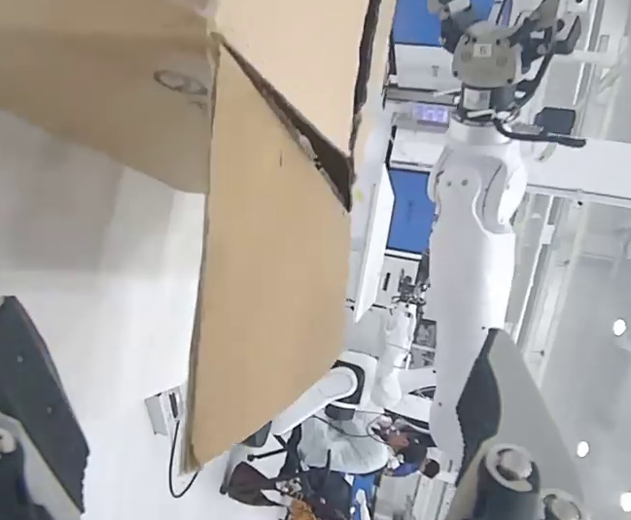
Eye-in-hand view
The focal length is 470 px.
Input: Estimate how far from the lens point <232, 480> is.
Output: approx. 2644 millimetres
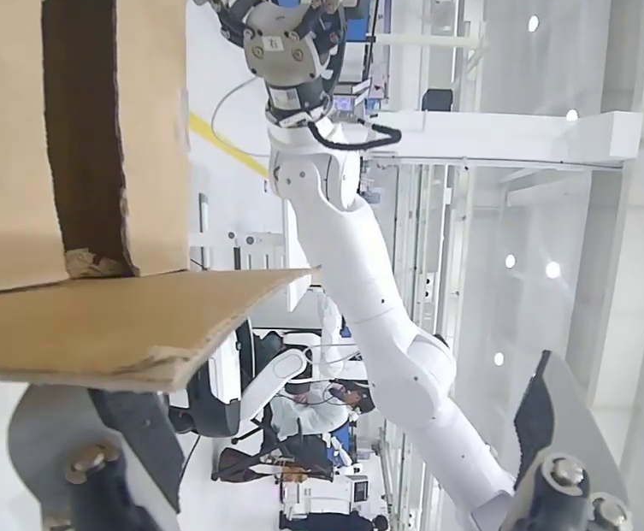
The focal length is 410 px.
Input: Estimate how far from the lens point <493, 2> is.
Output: approx. 6189 millimetres
